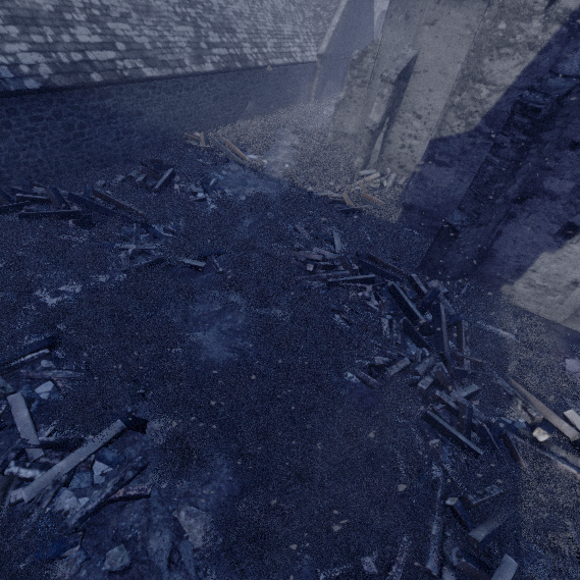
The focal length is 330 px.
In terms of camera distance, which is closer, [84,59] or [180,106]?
[84,59]

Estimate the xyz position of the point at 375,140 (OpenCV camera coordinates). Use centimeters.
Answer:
(382, -666, 1477)

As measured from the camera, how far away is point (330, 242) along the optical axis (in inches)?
423

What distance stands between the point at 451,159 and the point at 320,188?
4.90m

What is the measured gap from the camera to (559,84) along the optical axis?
674 centimetres

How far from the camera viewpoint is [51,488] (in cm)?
451

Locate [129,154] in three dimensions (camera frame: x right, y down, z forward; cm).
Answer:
(-615, -519, 1265)

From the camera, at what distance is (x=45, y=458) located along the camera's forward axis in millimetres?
4820

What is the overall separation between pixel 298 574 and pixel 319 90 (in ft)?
91.6

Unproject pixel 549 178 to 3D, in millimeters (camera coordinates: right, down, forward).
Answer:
(6394, -2718, 8133)

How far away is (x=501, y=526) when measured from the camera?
4976 millimetres

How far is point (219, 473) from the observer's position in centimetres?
516

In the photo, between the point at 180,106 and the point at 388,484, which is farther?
the point at 180,106

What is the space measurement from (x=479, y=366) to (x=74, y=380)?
8.35m

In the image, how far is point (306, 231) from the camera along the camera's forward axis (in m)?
10.9

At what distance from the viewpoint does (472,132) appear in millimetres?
10285

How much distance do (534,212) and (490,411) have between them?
5427mm

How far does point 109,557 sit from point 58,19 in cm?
1365

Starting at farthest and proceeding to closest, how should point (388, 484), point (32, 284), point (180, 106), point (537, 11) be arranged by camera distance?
point (180, 106), point (537, 11), point (32, 284), point (388, 484)

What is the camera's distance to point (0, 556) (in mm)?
3950

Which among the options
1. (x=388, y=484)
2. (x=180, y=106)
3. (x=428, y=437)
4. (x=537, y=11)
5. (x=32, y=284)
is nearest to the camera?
(x=388, y=484)

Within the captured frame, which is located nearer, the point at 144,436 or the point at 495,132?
the point at 144,436

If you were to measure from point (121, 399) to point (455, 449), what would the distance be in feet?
19.8
